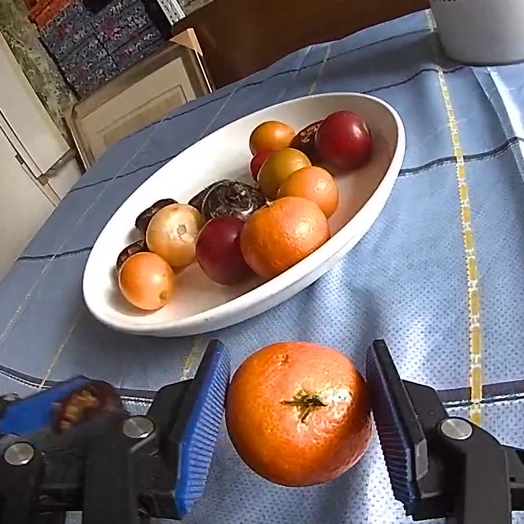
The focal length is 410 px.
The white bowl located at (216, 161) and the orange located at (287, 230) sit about 21.4 centimeters from each other.
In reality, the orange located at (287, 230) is 4.6 centimeters wide.
